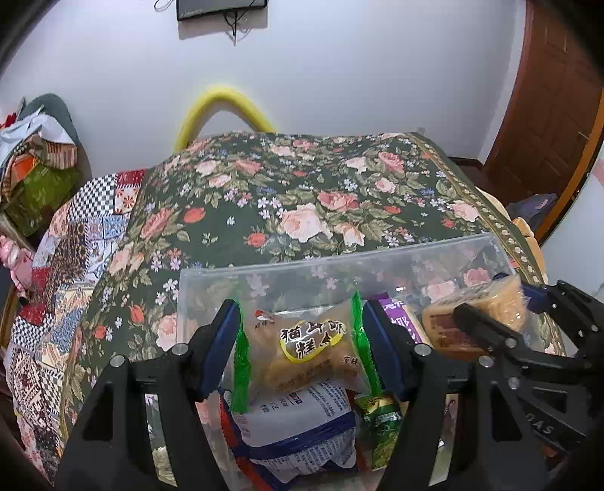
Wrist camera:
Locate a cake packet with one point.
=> (306, 348)
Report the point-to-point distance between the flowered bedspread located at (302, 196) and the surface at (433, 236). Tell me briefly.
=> Roughly 18.0cm in a straight line.
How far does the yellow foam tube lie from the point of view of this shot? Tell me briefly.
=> Maybe 91.3cm.
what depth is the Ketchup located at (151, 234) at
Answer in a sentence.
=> I can't spot any Ketchup.
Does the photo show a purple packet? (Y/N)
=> Y
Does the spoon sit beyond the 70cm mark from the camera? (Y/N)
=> I can't answer that: there isn't a spoon in the photo.
